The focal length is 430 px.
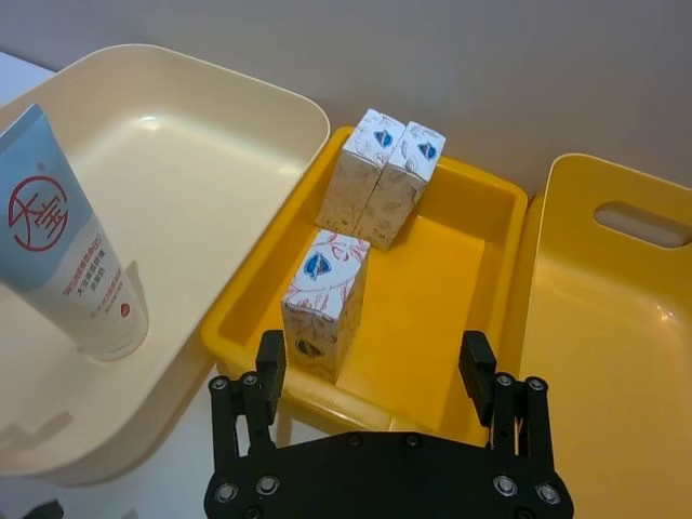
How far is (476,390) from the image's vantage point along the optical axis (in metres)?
0.15

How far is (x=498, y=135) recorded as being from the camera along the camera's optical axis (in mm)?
353

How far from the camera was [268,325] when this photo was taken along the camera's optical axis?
33.7 cm

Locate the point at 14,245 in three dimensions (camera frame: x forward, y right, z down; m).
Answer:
(0.199, -0.158, -0.006)

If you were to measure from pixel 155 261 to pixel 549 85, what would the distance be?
0.34 meters

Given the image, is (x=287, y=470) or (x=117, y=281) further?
(x=117, y=281)

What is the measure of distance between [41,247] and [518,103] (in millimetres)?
330

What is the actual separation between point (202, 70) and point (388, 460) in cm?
41.1

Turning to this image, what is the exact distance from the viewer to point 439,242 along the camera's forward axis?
0.41 m

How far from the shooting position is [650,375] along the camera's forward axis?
362 millimetres

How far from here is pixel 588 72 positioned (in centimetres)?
29.4

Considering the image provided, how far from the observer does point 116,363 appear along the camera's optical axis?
311 millimetres

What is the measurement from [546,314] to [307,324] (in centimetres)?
24.4

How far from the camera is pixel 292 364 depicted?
0.998 feet

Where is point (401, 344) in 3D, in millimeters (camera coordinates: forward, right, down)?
(348, 44, 69)

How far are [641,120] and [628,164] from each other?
38mm

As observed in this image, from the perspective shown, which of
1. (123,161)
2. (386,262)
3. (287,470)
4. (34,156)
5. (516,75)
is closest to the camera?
(287,470)

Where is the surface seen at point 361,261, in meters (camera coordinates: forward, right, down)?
(0.260, 0.008, 0.001)

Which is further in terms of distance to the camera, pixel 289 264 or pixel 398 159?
pixel 289 264

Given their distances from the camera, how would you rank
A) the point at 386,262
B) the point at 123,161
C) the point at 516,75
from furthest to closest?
1. the point at 123,161
2. the point at 386,262
3. the point at 516,75

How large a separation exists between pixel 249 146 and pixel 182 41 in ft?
0.38

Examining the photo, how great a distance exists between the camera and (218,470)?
0.369 ft
